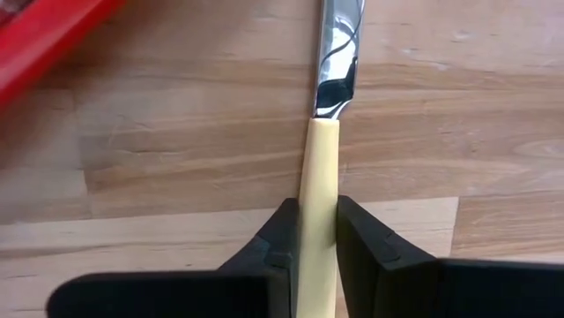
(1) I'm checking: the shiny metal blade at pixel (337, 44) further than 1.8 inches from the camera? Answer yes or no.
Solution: yes
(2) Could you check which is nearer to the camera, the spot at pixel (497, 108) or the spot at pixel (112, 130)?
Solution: spot at pixel (112, 130)
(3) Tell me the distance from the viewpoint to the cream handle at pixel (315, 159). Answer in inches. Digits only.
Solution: 3.8
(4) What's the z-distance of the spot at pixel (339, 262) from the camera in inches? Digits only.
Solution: 3.5
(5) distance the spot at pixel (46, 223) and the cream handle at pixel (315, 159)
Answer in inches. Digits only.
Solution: 3.4
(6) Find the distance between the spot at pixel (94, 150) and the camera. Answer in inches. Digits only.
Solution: 3.4
